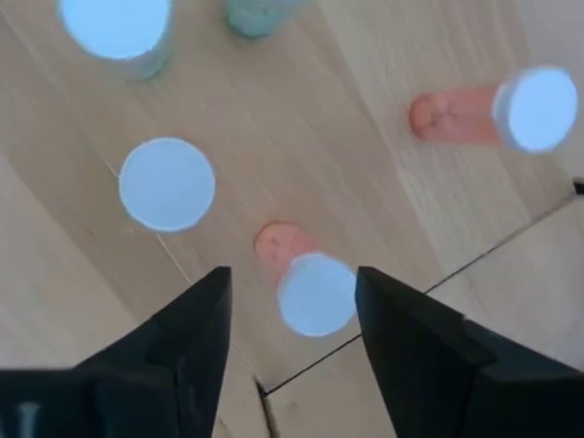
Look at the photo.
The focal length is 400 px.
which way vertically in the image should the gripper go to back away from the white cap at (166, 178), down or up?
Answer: down
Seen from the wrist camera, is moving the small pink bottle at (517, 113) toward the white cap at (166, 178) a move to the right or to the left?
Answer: left
